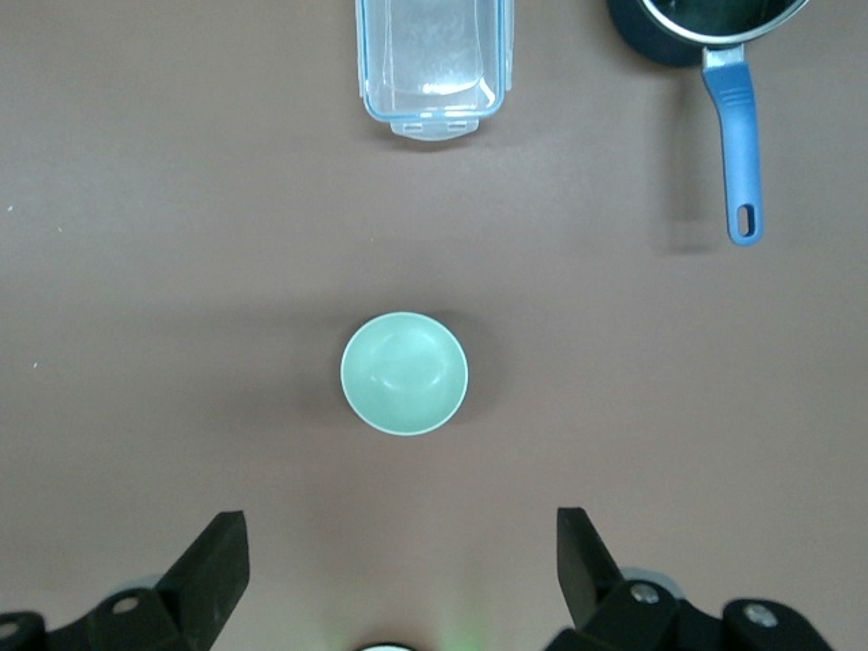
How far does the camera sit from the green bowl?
It's 599 millimeters away.
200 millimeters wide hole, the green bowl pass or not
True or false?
true
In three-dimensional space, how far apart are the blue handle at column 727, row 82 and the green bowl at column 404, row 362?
I'd say 410 millimeters.
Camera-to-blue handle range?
447 millimeters.
